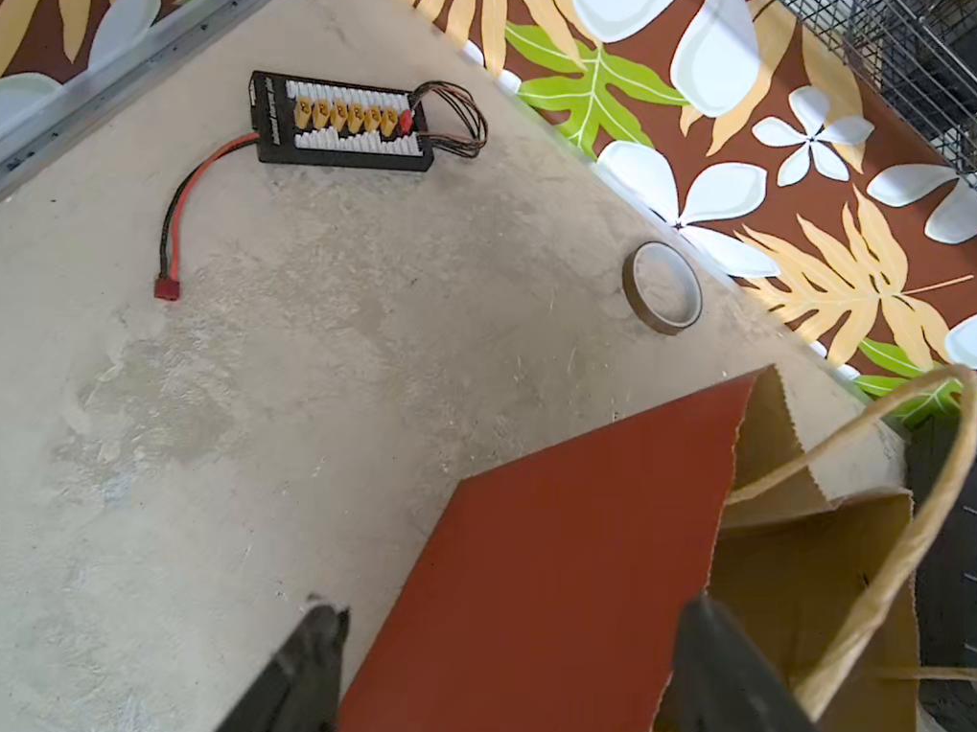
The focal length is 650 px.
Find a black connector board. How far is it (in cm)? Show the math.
Position in the image: (322, 121)
Opposite edges: (252, 116), (426, 127)
Size in pixels = √((426 − 252)² + (127 − 116)²) = 174 px
True size ≈ 13.6 cm
Distance = focal length × true size / size in pixels = 650 × 13.6 / 174 = 50.8 cm
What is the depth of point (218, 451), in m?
0.387
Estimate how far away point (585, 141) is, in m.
0.693
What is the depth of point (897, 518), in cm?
25.9
